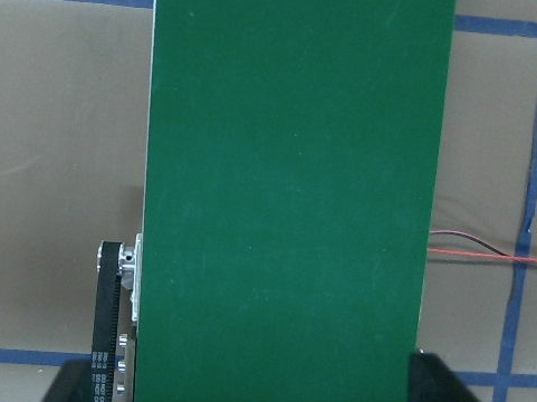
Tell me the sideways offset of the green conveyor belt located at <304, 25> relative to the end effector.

Right: 1.4 inches

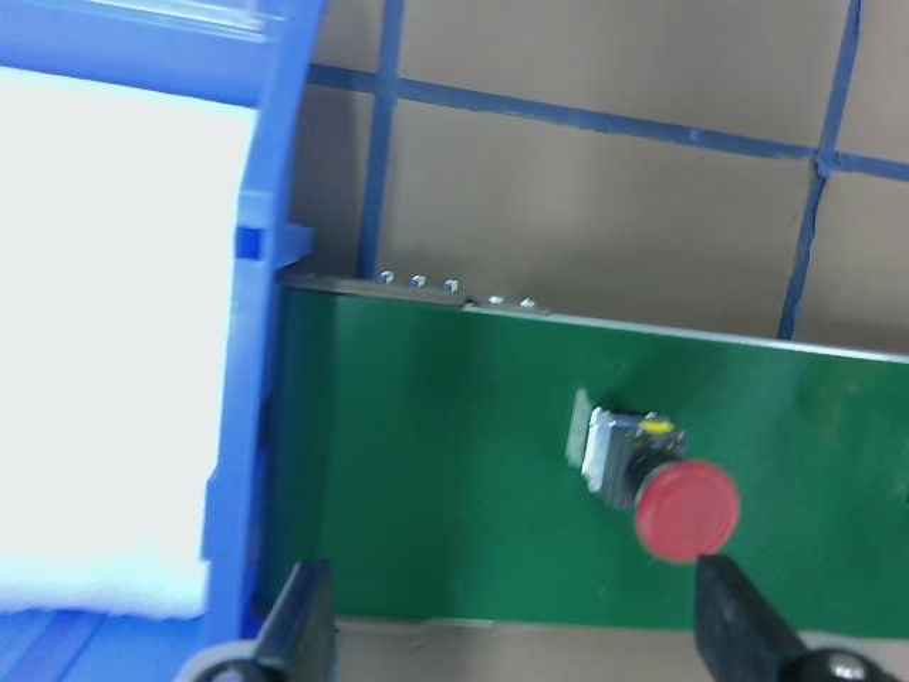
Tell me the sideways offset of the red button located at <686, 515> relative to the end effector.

Right: 2.9 inches

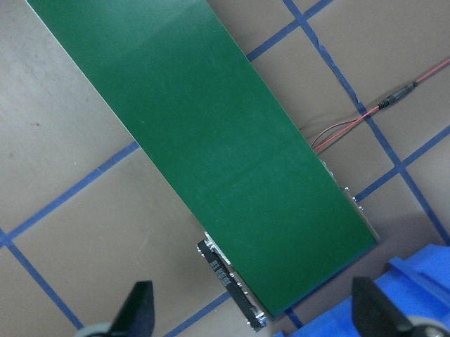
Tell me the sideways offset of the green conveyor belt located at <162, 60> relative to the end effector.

Left: 3.2 inches

